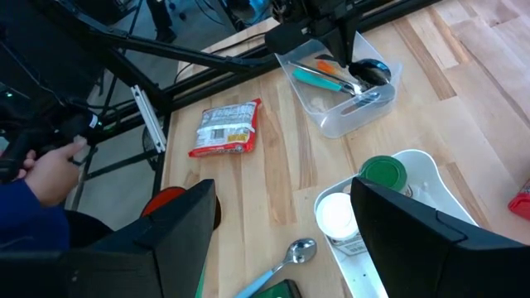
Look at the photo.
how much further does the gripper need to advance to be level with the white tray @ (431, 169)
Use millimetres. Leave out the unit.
165
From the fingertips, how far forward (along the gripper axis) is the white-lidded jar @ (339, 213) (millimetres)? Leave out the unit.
125
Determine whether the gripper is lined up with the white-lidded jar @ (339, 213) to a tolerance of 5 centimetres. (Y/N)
N
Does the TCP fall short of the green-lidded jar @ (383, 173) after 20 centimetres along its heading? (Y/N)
N
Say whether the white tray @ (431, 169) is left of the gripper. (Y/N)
N
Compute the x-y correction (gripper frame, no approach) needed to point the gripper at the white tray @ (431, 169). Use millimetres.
right 169 and down 67
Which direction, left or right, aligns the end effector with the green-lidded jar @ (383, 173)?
right
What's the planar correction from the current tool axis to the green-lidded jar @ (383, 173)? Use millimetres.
right 105 and down 60
